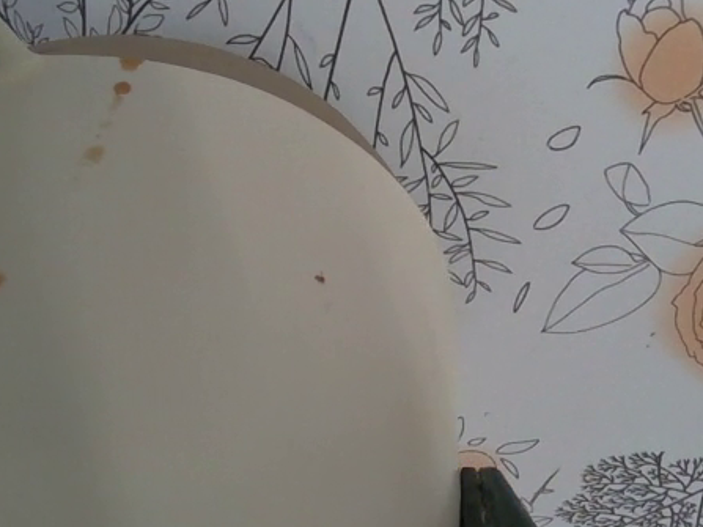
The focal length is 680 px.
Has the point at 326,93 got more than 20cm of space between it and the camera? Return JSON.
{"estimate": false}
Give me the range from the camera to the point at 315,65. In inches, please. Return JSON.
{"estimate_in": 4.6}
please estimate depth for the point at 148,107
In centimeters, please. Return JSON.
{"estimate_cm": 6.8}
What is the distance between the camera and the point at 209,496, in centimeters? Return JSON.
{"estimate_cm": 5.2}
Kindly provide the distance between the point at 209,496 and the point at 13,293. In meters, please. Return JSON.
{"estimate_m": 0.022}
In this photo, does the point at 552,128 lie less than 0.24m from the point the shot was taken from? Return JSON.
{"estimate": true}
